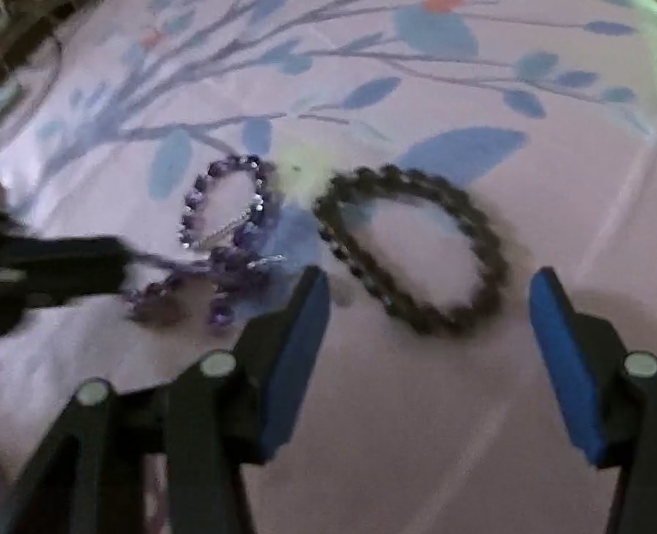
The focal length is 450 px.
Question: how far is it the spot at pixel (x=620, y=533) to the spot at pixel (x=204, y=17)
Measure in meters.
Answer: 0.371

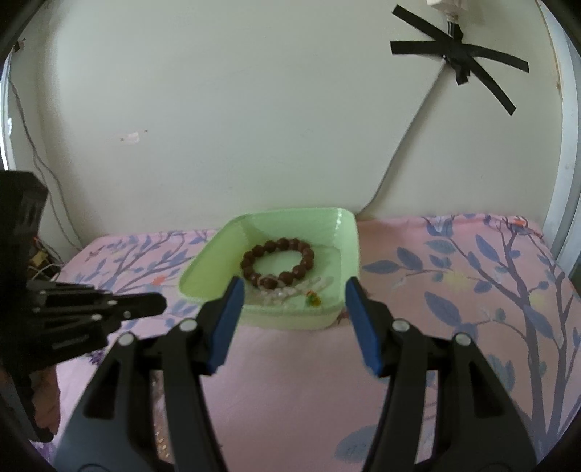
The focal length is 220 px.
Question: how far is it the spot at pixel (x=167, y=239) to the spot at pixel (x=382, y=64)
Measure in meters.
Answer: 0.466

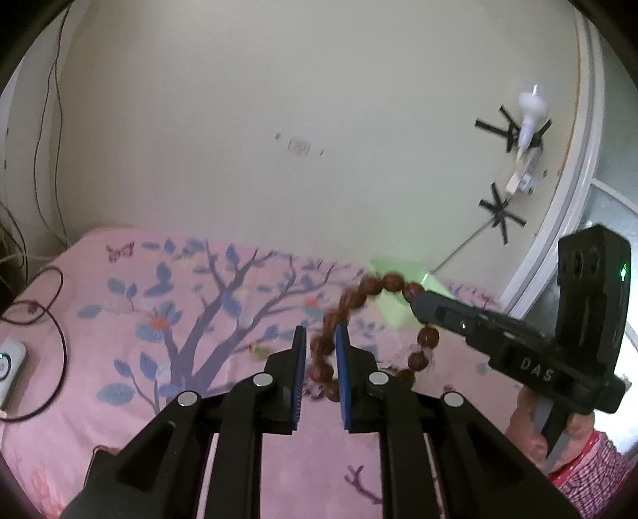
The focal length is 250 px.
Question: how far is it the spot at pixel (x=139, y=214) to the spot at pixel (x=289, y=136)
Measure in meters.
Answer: 0.323

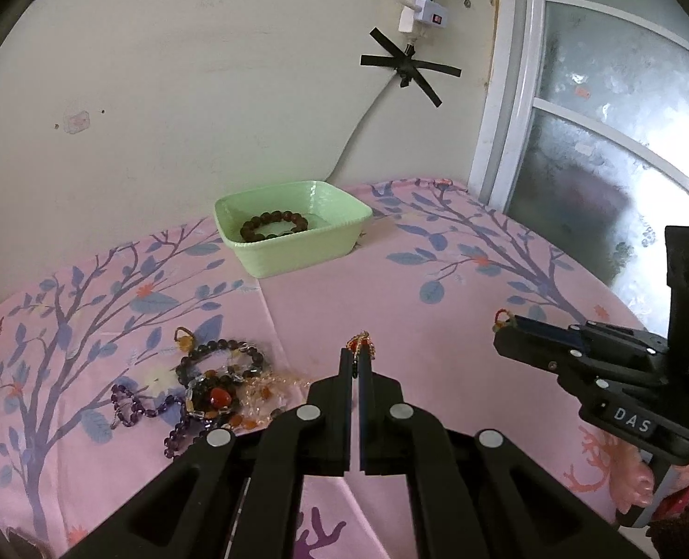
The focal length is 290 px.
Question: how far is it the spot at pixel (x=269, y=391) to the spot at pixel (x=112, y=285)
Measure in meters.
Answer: 0.276

